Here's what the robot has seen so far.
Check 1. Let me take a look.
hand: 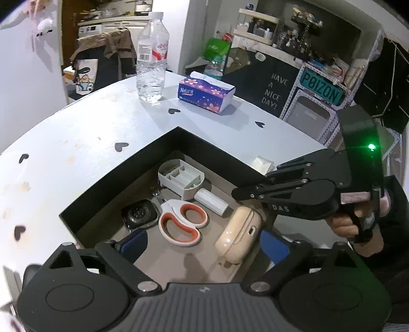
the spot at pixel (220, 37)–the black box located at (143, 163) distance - 197.2cm
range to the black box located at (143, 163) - 23.7cm
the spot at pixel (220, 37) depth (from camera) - 151.0cm
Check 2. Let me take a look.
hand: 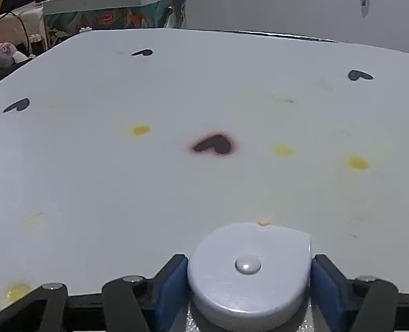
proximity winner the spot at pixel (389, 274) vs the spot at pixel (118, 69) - the spot at pixel (389, 274)
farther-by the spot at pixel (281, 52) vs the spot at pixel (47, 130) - 11.6cm
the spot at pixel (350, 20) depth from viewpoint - 97.4cm
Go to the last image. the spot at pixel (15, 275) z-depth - 17.3cm
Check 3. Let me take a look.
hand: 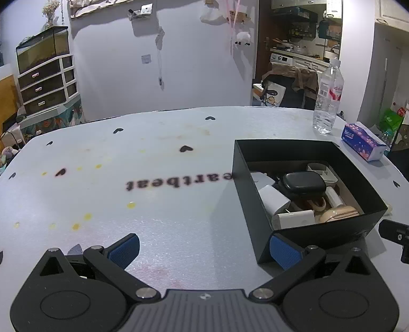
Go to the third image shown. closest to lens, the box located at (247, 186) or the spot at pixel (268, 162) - the box located at (247, 186)
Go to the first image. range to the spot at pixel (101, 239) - 20.5cm
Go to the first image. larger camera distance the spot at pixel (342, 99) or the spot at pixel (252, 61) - the spot at pixel (252, 61)
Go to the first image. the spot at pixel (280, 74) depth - 118.5cm
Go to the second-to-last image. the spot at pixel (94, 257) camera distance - 18.2cm
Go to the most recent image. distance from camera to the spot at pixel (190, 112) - 58.5cm
